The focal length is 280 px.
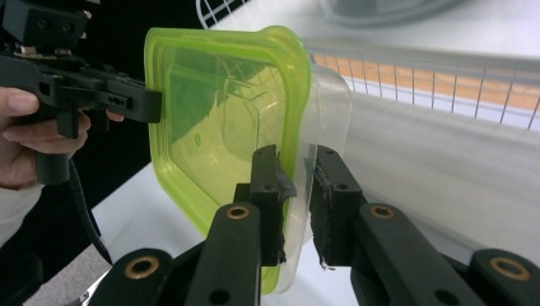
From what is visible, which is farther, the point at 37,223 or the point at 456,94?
the point at 37,223

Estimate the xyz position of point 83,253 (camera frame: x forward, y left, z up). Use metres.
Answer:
(1.480, 1.003, -0.541)

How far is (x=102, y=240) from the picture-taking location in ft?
1.510

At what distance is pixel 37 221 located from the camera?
106.0 cm

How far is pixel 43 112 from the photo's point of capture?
0.727 feet

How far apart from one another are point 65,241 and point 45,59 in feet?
4.123

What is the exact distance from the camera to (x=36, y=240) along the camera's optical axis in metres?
1.084

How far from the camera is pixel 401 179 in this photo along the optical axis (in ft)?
1.046

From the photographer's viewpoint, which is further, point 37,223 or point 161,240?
point 37,223

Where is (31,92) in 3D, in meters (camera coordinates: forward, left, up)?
(0.187, 0.163, 0.041)

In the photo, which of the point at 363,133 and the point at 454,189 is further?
the point at 363,133

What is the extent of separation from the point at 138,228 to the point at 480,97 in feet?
1.732

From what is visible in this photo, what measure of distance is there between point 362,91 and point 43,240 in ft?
4.343

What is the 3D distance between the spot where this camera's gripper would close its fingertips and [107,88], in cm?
15.9

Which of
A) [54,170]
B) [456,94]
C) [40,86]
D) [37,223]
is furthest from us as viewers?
[37,223]

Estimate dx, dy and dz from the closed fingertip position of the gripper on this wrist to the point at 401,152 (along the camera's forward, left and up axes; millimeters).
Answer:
(230, -155, 7)

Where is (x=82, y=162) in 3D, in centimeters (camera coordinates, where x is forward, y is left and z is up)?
(108.6, 74.0, -3.9)

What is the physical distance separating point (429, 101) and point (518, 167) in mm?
136

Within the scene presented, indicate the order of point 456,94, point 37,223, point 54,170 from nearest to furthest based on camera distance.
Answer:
1. point 54,170
2. point 456,94
3. point 37,223

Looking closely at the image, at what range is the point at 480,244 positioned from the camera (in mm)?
248

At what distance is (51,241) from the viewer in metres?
1.127

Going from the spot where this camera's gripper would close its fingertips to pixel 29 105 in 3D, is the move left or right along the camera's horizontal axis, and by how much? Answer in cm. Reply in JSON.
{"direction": "left", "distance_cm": 17.1}

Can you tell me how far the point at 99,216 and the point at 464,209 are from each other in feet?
1.829

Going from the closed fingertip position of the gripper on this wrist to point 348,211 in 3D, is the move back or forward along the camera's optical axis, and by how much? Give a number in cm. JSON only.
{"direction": "back", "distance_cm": 3.8}

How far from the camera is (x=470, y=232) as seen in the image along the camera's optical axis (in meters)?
0.256

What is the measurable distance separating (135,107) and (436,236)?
0.300 metres

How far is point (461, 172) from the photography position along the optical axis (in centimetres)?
29.7
